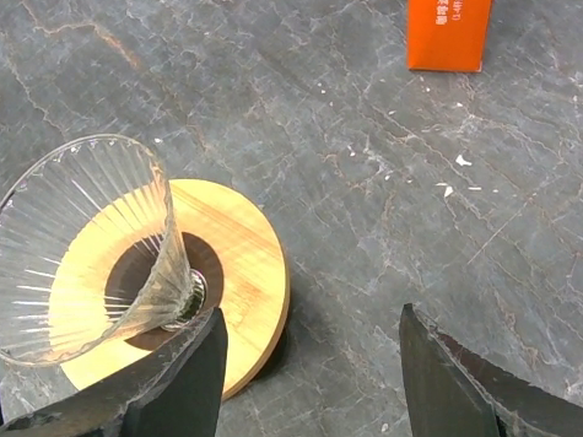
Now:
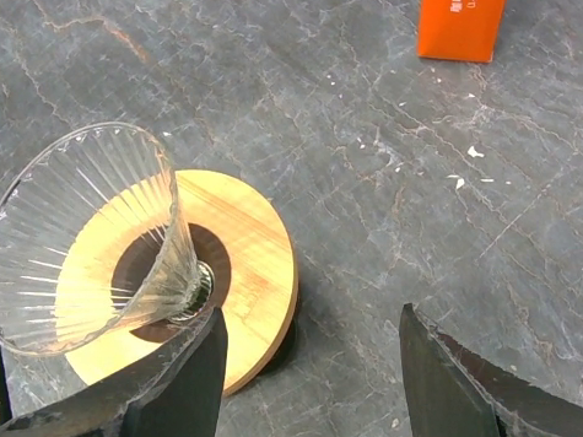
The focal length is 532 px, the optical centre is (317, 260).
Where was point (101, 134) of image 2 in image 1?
[96, 145]
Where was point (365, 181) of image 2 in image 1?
[355, 188]
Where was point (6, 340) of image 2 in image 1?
[1, 349]
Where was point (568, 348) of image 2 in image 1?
[553, 353]
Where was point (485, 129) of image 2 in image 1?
[473, 138]
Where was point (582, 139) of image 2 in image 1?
[567, 148]
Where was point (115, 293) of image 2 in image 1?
[109, 302]
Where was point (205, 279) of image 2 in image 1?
[198, 287]
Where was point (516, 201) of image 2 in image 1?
[503, 210]
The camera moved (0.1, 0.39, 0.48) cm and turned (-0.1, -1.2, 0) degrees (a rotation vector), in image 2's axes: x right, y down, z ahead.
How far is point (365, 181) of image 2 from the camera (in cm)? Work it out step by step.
Match in image 1: (355, 188)
Lens distortion: small
Corrected for the turn = (355, 188) rotated by (0.1, 1.2, 0) degrees = (366, 187)
Shift in y = 187 − 181 = 6 px, too small to triangulate
Depth by eye ≈ 36.1 cm
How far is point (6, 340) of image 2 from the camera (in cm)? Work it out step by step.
Match in image 1: (1, 349)
Lens distortion: small
Corrected for the turn = (1, 349) rotated by (0.1, 1.2, 0) degrees = (16, 347)
Shift in x = 16 − 6 = 10 px
Pixels from centre = 16 − 317 = -301 px
Depth = (focal length × move right − pixels from centre × move ahead) ÷ shift = (532 × 0.1 − (-301) × 0.48) ÷ 10 = (53.2 − (-144.48)) ÷ 10 = 197.68 ÷ 10 = 19.8 cm
